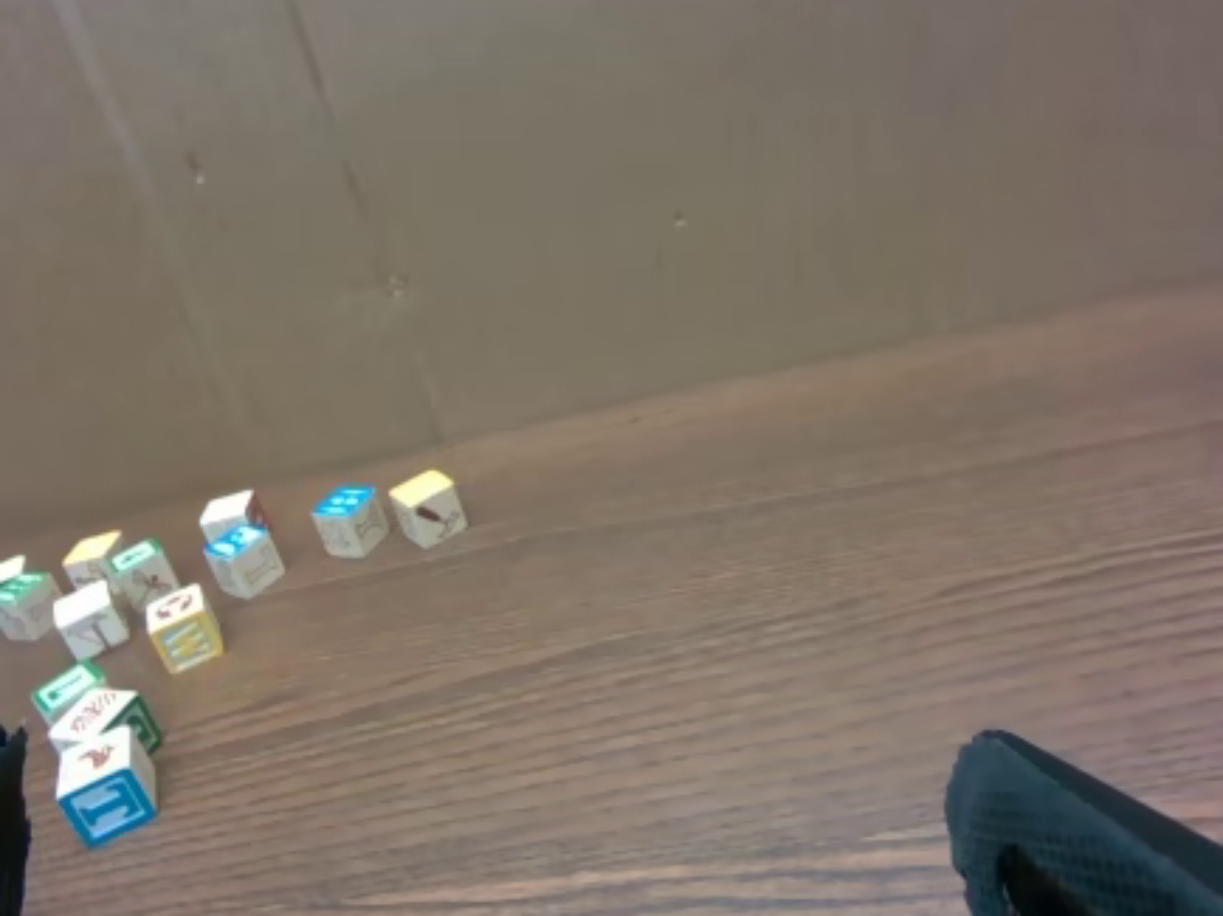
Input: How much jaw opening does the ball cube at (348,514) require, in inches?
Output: Close to 1.5 in.
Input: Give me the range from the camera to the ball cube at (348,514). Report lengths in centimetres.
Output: About 52.7 cm from the camera.
